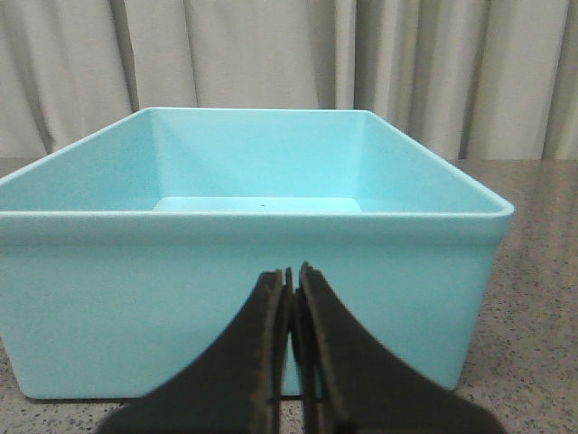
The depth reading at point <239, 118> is 19 inches.
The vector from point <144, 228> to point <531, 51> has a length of 27 inches.
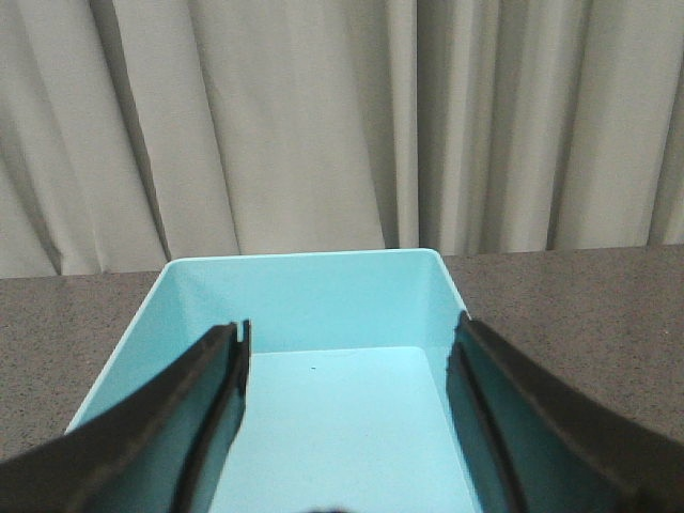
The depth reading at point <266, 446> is 16 inches.
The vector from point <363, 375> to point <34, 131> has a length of 18 inches.
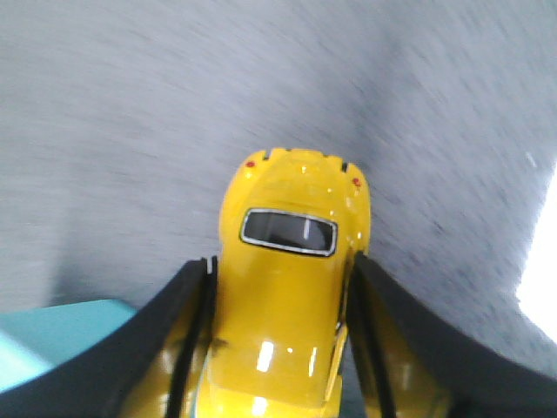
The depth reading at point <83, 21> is 12 inches.
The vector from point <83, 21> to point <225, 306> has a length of 11 inches.
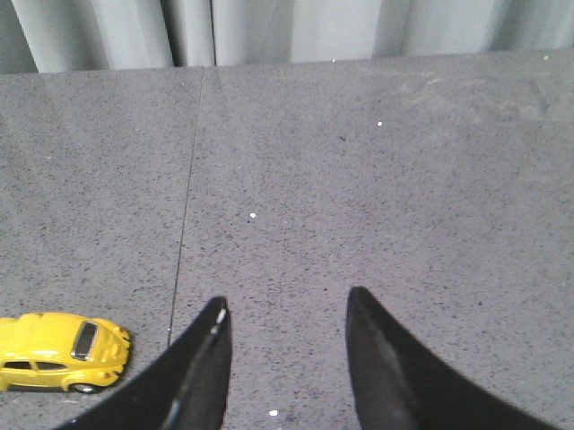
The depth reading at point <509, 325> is 13 inches.
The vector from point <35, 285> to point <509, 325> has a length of 15 inches.
